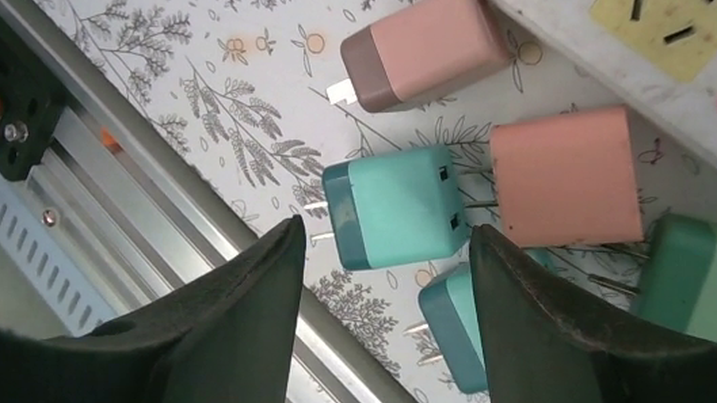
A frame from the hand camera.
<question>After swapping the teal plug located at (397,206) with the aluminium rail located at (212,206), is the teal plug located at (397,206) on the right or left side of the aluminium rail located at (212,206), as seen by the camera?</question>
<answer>left</answer>
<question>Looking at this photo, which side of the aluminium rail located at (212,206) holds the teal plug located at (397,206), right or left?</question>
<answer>right</answer>
